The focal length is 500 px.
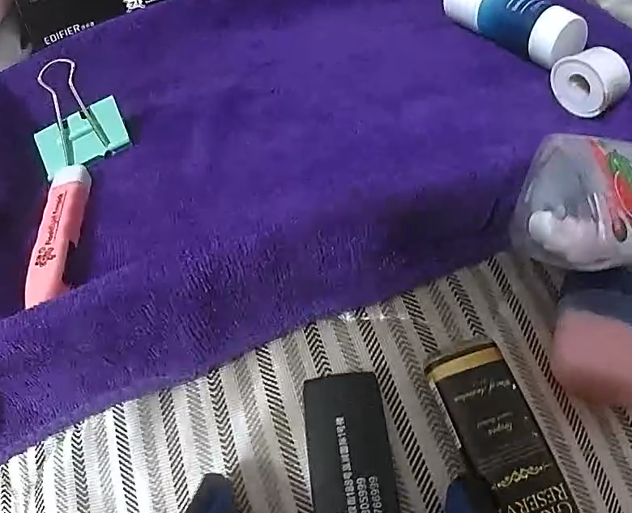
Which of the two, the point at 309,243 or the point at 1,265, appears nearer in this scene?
the point at 309,243

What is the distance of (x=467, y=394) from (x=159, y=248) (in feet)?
0.379

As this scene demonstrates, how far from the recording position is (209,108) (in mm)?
226

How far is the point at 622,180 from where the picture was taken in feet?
0.399

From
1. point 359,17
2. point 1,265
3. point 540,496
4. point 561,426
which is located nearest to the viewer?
point 540,496

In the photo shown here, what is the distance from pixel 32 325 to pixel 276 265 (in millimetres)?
69

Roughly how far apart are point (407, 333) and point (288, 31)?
0.671 feet

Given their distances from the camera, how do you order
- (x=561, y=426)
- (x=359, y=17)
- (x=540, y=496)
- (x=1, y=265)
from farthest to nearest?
1. (x=359, y=17)
2. (x=1, y=265)
3. (x=561, y=426)
4. (x=540, y=496)

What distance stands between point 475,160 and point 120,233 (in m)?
0.128

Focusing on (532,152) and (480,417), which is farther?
(532,152)

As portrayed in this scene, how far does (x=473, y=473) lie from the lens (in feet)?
0.362

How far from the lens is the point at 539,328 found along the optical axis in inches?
5.59

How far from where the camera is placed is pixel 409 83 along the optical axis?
226 mm

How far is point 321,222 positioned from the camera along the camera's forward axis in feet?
0.422

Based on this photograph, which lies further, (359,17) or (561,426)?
(359,17)

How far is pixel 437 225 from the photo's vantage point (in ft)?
0.462

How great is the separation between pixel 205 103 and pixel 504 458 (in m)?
0.199

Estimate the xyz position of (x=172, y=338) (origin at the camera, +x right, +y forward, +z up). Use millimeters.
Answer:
(-40, 131, -22)

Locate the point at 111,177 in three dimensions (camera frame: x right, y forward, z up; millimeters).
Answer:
(-88, 202, 37)

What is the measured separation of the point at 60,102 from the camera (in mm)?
243

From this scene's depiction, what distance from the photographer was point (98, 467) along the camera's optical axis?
0.127m

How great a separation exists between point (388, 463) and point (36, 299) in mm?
125

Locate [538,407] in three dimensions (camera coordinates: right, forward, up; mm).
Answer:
(63, 126, -41)
